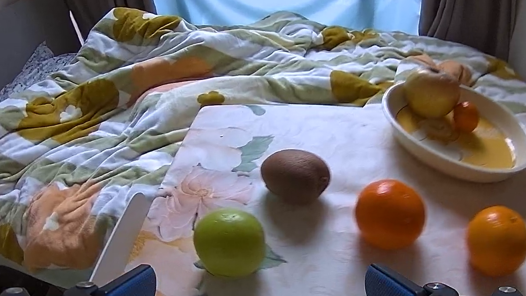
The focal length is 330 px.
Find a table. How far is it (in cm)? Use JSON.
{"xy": [303, 133], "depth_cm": 36.9}
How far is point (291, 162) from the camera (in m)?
0.272
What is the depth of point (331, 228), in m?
0.267
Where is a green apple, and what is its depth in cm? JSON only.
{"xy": [229, 242], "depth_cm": 21.6}
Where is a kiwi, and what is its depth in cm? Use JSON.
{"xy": [295, 176], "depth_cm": 26.6}
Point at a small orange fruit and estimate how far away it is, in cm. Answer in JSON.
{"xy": [465, 114], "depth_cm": 32.4}
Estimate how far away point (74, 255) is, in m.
0.545
